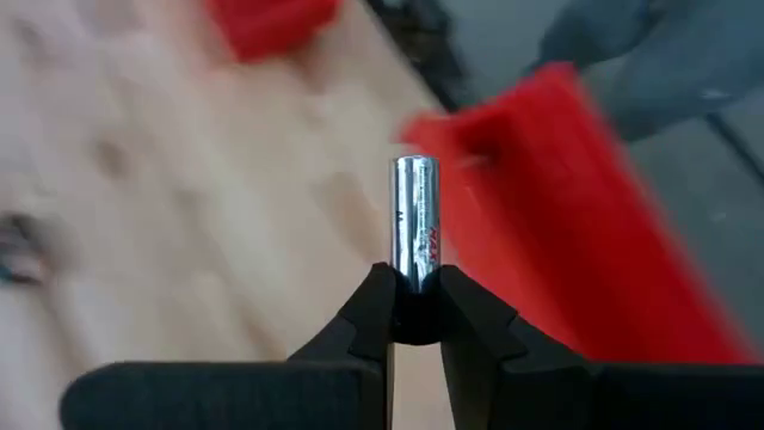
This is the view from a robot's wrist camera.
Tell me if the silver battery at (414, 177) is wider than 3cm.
no
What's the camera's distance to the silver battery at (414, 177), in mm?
about 105mm
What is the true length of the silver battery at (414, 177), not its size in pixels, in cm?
about 3.7cm
